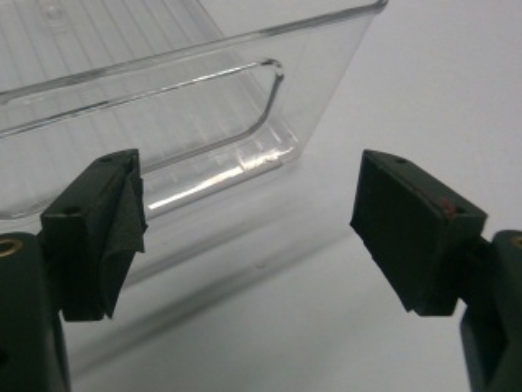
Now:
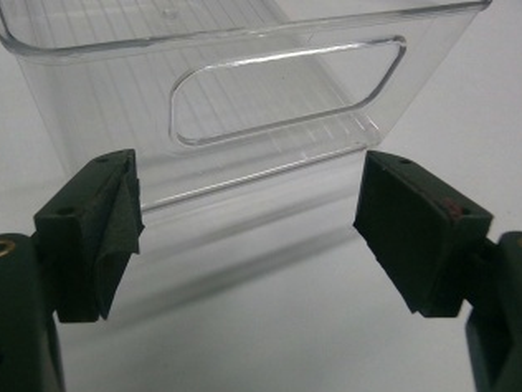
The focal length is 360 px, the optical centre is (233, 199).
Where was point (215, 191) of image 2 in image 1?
hidden
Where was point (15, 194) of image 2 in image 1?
out of view
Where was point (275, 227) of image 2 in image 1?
[166, 277]
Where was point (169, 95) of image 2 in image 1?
out of view
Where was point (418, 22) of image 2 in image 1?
[289, 40]
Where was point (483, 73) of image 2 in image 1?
[426, 56]
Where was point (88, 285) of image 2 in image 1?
on the gripper
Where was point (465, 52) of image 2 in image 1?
[408, 31]
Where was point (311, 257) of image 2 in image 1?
[207, 310]
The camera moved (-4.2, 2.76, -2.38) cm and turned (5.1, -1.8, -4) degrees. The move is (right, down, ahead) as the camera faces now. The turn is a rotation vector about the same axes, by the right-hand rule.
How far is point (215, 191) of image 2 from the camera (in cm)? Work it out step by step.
Same point in image 1: hidden, so can't triangulate
Depth ≈ 16.2 cm
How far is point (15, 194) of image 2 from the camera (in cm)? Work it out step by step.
Same point in image 1: out of view, so can't triangulate
Depth ≈ 14.5 cm
